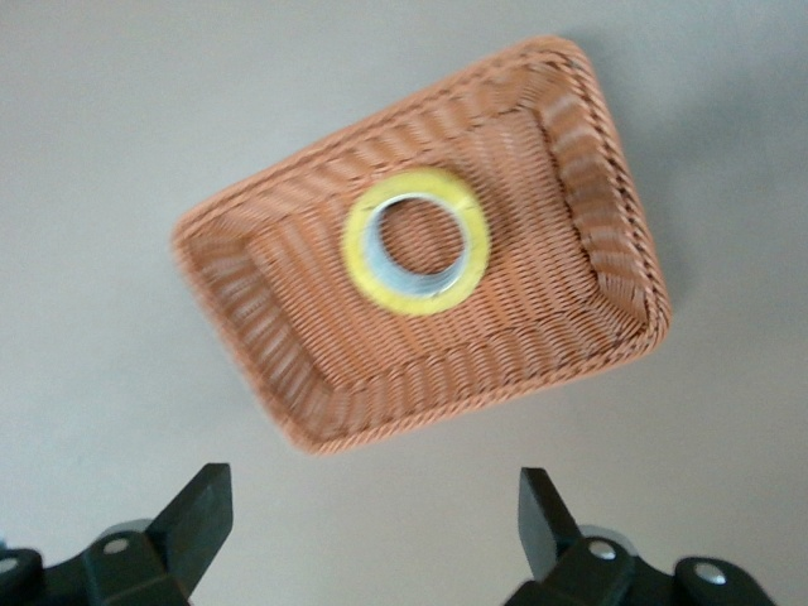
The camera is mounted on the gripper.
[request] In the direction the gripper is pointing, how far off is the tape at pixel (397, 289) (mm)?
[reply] About 241 mm, forward only.
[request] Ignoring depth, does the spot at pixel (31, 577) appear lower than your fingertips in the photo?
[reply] Yes.
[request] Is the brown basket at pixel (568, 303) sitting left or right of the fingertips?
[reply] right
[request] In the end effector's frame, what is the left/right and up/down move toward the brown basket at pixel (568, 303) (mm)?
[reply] It's 151 mm right and 43 mm up.
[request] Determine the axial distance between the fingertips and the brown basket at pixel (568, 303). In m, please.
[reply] 0.270 m along the approach axis.
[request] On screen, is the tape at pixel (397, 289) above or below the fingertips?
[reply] In the picture, the tape at pixel (397, 289) is above the fingertips.
